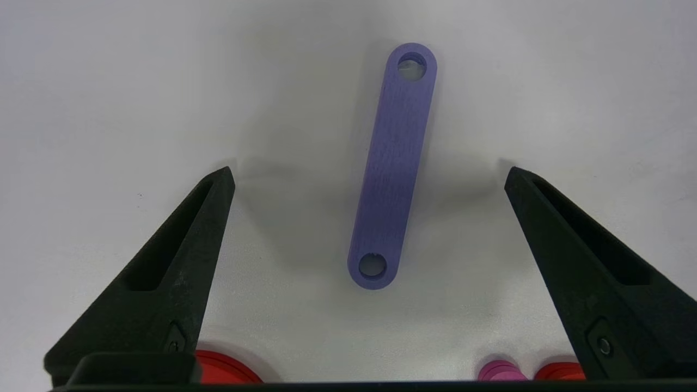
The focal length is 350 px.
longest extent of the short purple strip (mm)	88
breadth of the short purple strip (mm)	18
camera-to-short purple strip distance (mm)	123
